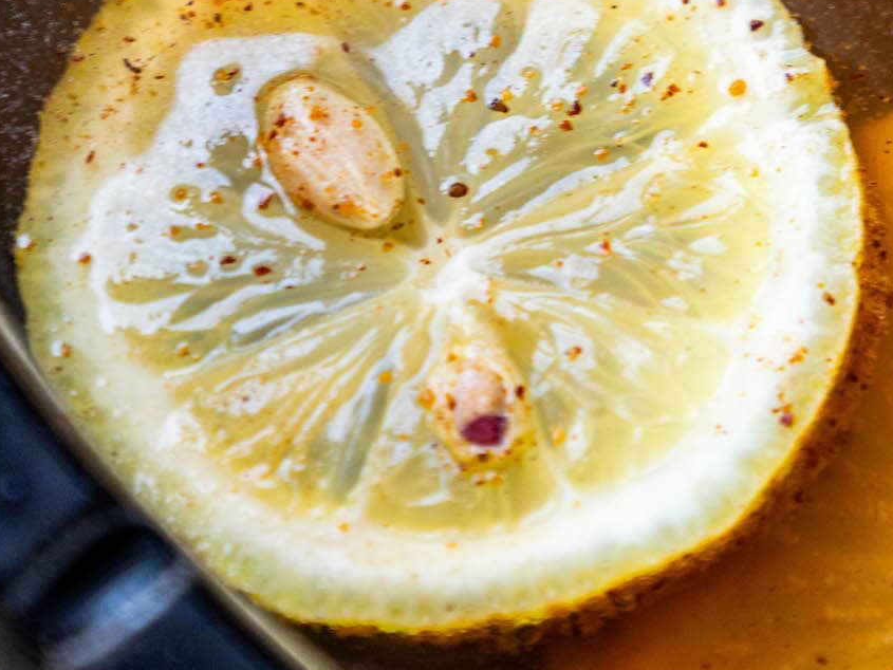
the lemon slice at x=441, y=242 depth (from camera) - 17 cm.
